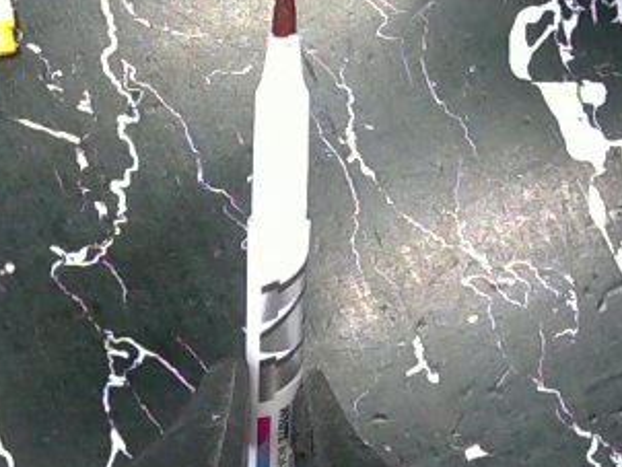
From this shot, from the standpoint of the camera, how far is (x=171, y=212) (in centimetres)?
23.0

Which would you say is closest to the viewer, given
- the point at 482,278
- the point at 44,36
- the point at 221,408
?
the point at 221,408

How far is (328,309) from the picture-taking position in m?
0.24

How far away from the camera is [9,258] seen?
0.23 m

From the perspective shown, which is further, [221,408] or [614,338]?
[614,338]

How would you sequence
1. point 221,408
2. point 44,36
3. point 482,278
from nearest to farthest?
1. point 221,408
2. point 44,36
3. point 482,278

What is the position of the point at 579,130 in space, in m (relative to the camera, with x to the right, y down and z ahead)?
(0.077, -0.029, 0.237)

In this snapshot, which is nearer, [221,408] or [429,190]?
[221,408]

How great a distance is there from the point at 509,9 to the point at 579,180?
53mm

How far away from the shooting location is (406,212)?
0.24m

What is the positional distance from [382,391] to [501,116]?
0.09 metres

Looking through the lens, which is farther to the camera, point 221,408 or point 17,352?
point 17,352

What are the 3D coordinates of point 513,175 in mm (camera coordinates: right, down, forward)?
(58, -16, 237)

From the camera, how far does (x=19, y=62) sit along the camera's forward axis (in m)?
0.22

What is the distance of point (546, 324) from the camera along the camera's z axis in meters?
0.24

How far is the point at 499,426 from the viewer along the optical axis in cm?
24.8

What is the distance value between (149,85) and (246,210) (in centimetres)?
4.4

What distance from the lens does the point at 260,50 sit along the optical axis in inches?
8.90

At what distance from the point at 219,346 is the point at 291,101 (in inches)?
5.22

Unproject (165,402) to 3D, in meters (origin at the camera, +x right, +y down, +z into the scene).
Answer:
(-0.043, 0.050, 0.238)

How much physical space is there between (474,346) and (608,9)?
0.10m

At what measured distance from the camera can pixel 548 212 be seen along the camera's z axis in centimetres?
23.9

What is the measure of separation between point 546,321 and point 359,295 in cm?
5.8
